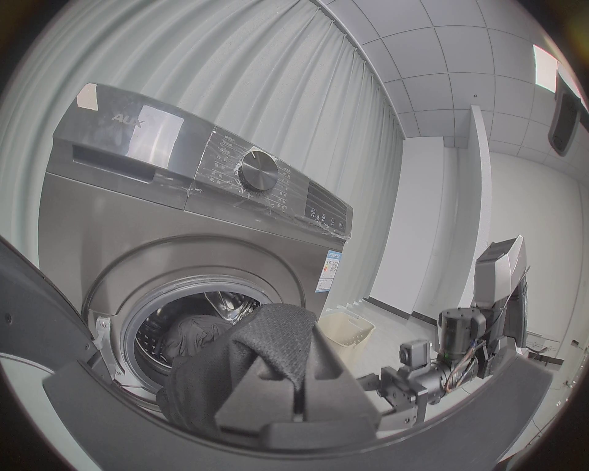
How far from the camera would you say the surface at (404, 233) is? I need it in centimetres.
209.8 centimetres

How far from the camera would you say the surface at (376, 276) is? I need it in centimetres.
228.2 centimetres

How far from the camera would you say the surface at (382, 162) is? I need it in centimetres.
169.4 centimetres

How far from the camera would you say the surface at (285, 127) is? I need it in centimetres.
80.4 centimetres

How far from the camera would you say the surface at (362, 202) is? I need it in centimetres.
151.9 centimetres

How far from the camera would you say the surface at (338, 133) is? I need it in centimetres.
110.0 centimetres

